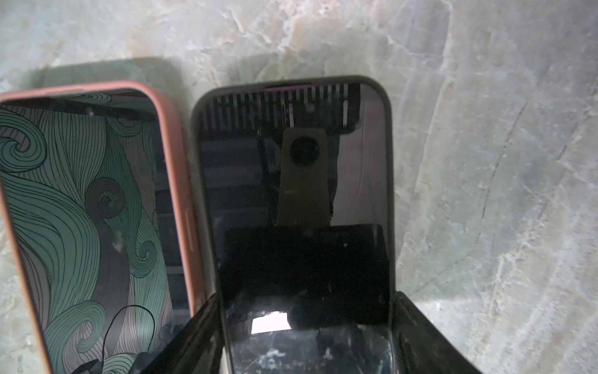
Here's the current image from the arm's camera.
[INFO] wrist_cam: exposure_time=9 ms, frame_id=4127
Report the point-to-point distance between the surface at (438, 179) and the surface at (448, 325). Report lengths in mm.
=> 67
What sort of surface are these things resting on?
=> They are on a pale, veined surface that looks like marble.
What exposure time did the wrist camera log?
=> 9 ms
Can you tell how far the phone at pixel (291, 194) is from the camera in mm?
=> 80
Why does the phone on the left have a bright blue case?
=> Its case is pink, not blue.
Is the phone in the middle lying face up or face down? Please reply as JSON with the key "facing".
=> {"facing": "up"}
